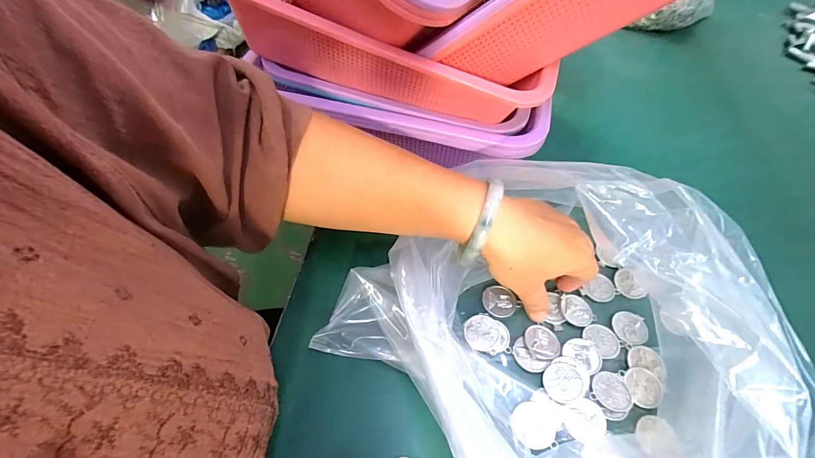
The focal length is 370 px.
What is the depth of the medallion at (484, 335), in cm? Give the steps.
Endpoints: (481, 314), (481, 351)
True span ~ 3.1 cm
Span in the image = 351 - 314 = 37 px
Depth = focal length * true span / span in the image = 370 * 3.1 / 37 = 31.0 cm
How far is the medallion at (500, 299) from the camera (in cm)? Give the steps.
Endpoints: (482, 301), (518, 301)
True span ~ 3.2 cm
Span in the image = 518 - 482 = 36 px
Depth = focal length * true span / span in the image = 370 * 3.2 / 36 = 32.9 cm
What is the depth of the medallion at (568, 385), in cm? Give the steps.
Endpoints: (542, 382), (589, 382)
True span ~ 3.6 cm
Span in the image = 589 - 542 = 47 px
Depth = focal length * true span / span in the image = 370 * 3.6 / 47 = 28.3 cm
